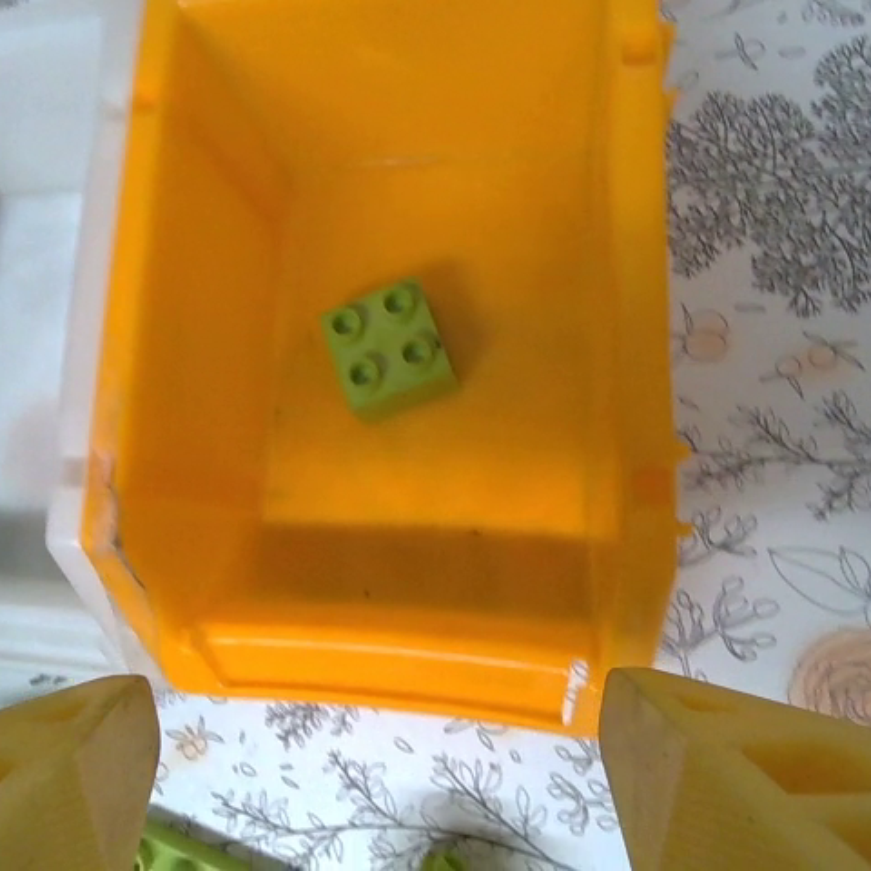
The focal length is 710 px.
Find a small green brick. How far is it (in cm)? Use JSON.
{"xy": [383, 336], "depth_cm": 20.3}
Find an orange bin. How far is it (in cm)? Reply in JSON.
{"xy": [459, 554], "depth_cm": 20.8}
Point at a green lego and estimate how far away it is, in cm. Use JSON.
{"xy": [160, 842], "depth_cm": 21.2}
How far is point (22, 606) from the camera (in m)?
0.20
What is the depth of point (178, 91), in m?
0.17
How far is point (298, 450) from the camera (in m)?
0.23
